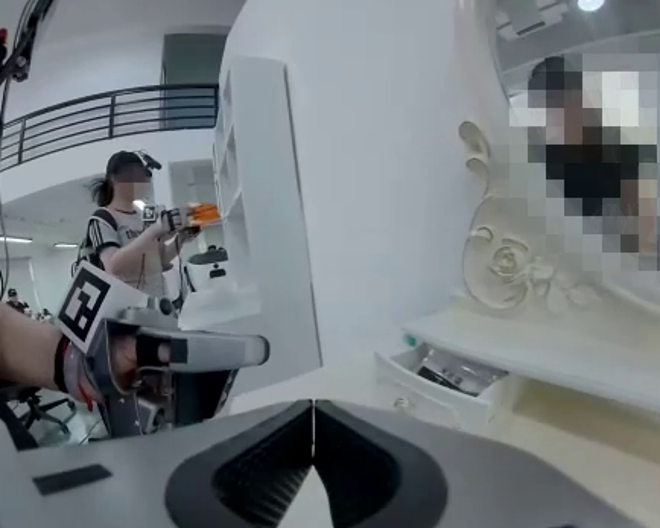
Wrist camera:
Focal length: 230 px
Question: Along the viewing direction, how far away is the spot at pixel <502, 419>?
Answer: 22 cm.

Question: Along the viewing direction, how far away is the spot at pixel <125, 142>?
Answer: 209 cm.

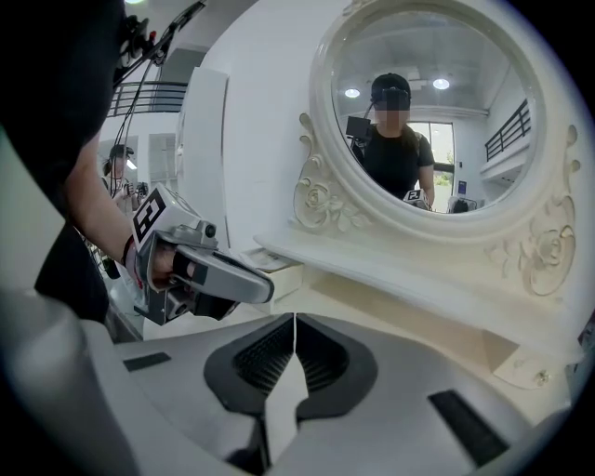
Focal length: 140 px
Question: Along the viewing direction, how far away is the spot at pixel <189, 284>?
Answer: 11 cm.

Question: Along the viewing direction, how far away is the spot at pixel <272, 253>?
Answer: 35 cm.

